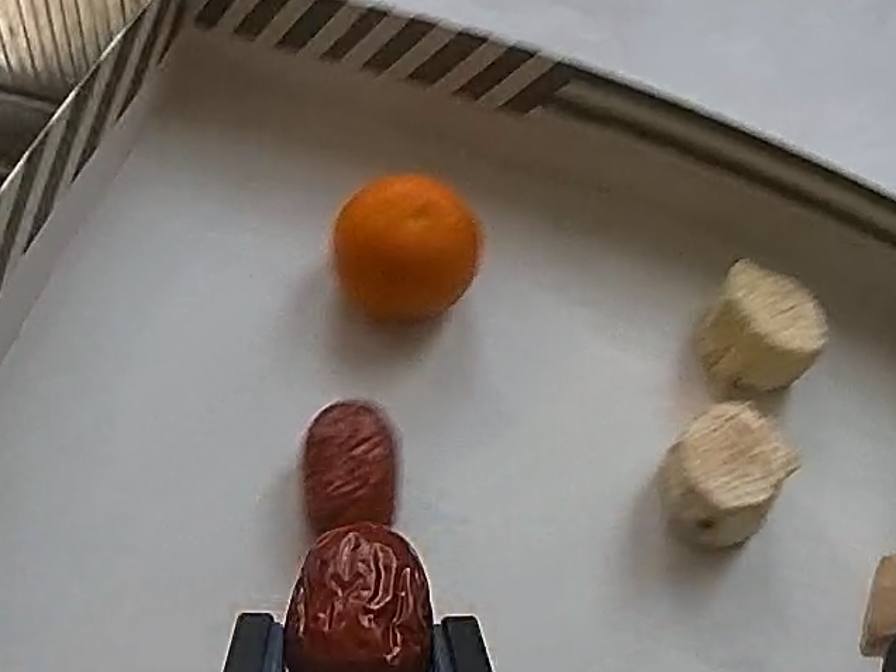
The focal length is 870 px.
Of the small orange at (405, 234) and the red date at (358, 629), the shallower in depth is the red date.
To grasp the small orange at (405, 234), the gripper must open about 3 centimetres.
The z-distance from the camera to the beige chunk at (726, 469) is 16 centimetres.
